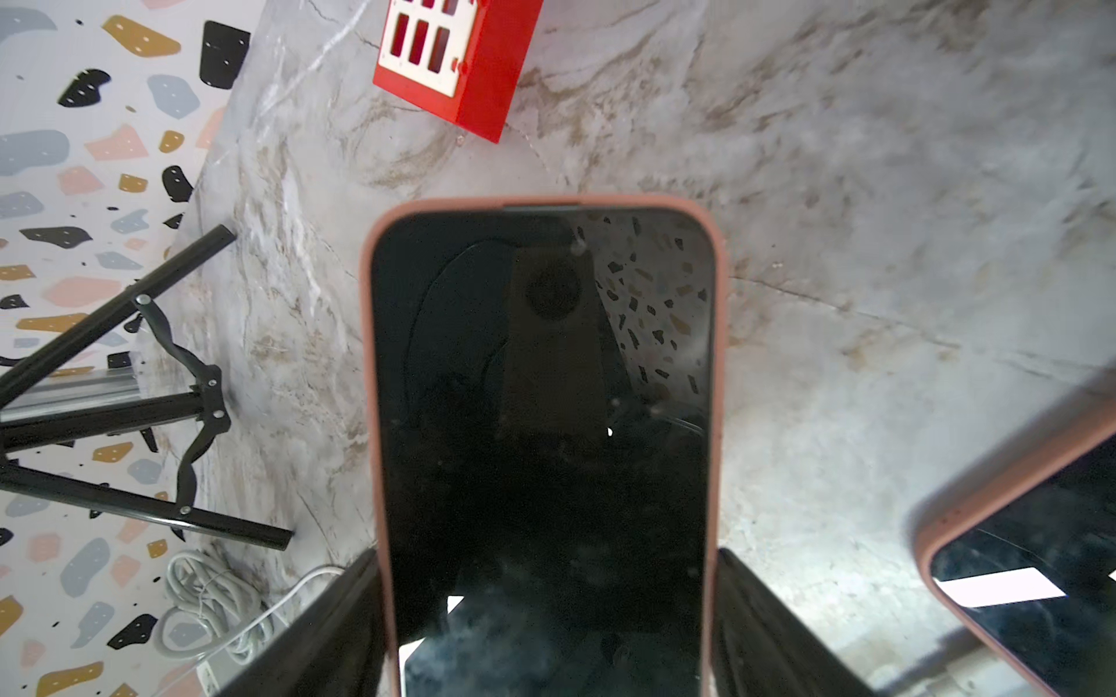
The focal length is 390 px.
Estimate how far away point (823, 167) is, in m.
0.134
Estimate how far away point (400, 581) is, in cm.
8.4
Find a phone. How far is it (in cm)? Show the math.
Pixel: (521, 415)
Endpoints: (370, 449), (719, 445)
Size in the image = √((719 - 370)² + (449 - 445)²) = 349 px
True size ≈ 7.2 cm
Depth = focal length · true size / size in the image = 390 · 7.2 / 349 = 8.0 cm
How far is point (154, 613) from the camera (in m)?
0.525
